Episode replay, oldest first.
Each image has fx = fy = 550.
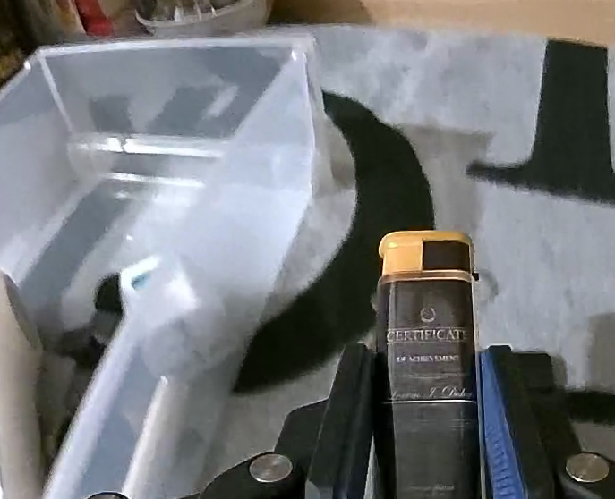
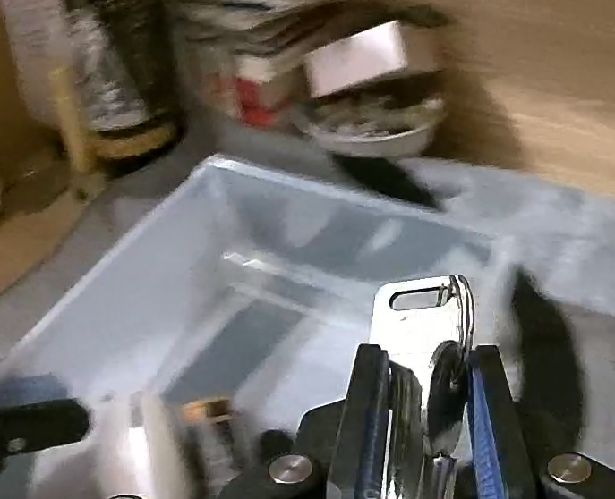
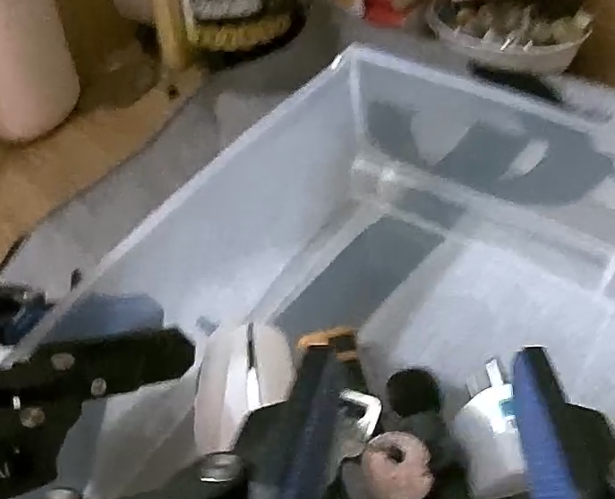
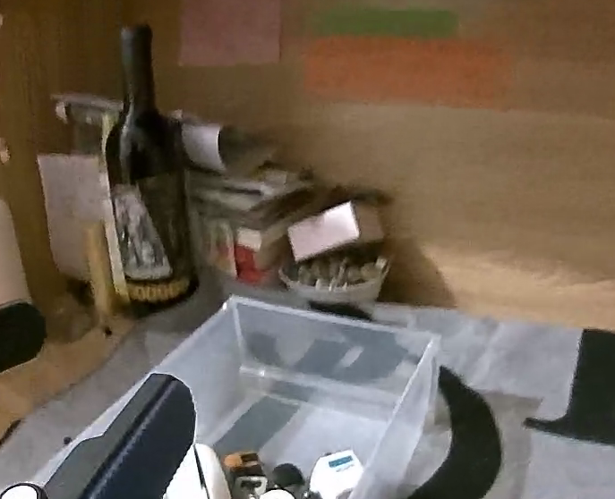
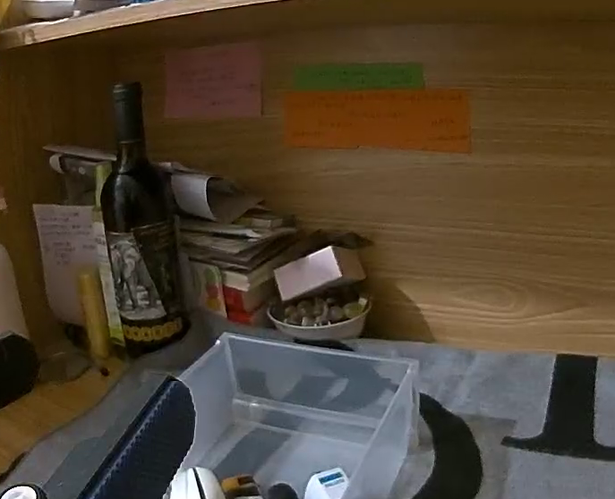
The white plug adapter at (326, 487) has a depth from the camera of 0.315 meters.
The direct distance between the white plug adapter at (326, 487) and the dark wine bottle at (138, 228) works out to 0.292 meters.
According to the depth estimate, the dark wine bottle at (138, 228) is 0.495 meters from the camera.
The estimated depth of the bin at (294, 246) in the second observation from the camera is 0.291 meters.
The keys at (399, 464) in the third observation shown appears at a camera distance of 0.162 meters.
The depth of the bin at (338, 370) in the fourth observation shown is 0.400 meters.
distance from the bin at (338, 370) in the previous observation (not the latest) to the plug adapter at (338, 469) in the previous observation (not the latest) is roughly 0.111 meters
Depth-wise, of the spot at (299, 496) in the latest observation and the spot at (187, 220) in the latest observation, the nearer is the spot at (299, 496) in the latest observation.
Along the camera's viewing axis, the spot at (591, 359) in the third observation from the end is 0.198 meters out.
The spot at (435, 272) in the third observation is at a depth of 0.239 meters.
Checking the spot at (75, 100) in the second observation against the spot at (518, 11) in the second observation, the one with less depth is the spot at (518, 11) in the second observation.
